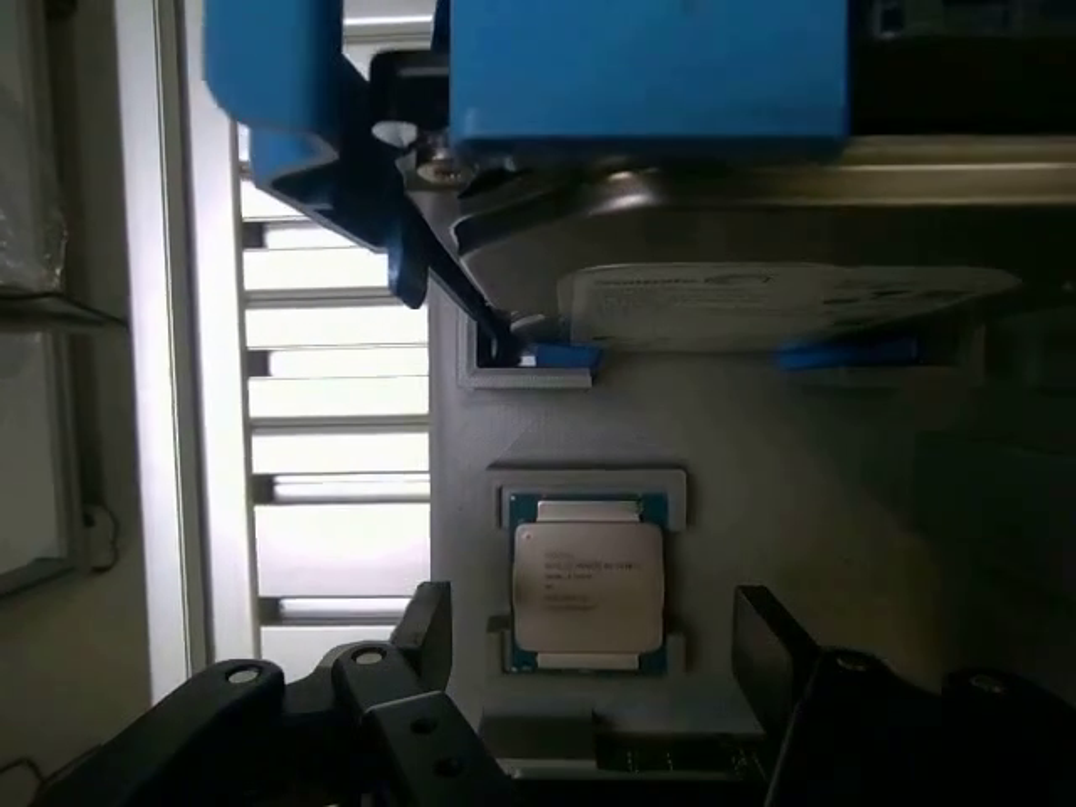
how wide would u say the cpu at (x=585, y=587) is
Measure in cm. Best guess: 4.3 centimetres.
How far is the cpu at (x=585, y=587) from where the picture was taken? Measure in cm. Roughly 18.5 centimetres from the viewpoint.
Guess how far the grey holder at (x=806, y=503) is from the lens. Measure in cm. 19.5 centimetres from the camera.
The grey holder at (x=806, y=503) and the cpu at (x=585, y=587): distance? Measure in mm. Close to 70 millimetres.
